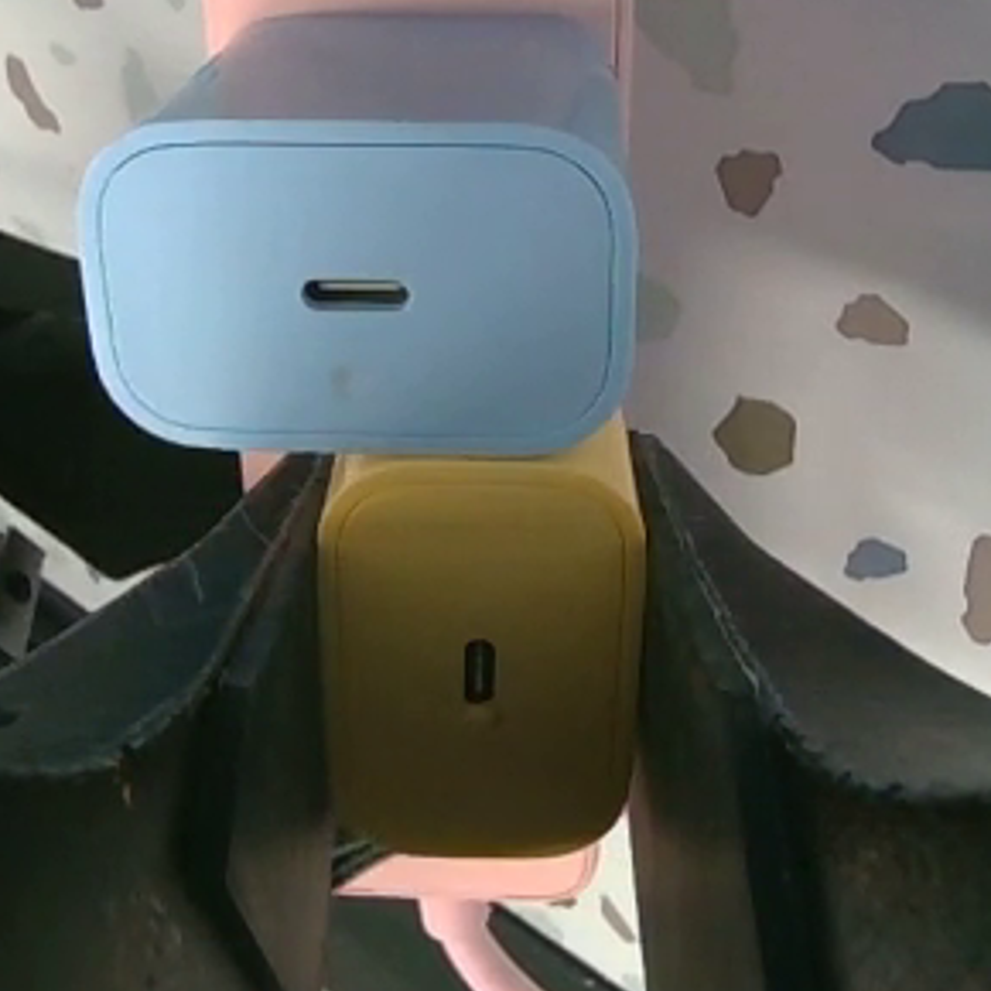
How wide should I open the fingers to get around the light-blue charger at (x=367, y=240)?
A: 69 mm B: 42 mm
B
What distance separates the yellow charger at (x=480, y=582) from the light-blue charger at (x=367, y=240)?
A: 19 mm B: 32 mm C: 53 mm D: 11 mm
B
